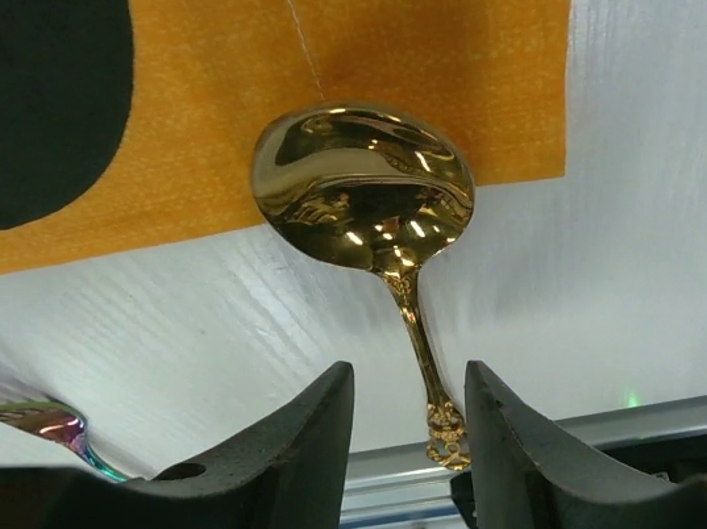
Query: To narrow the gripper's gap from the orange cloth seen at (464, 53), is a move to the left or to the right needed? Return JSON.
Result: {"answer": "right"}
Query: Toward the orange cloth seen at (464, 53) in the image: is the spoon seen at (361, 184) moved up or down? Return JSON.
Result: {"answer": "up"}
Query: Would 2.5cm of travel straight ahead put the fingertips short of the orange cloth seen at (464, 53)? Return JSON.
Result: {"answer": false}
